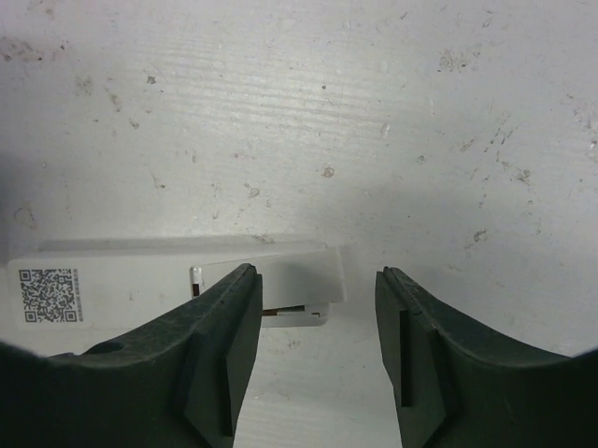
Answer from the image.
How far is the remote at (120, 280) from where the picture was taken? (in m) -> It's about 0.188m away.
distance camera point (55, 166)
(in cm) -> Estimated at 20.7cm.
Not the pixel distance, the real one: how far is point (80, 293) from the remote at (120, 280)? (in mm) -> My estimate is 20mm.
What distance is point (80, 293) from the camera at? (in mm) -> The camera is 190mm from point (80, 293).
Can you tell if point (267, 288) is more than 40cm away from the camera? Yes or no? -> no
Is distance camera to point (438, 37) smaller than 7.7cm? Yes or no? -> no
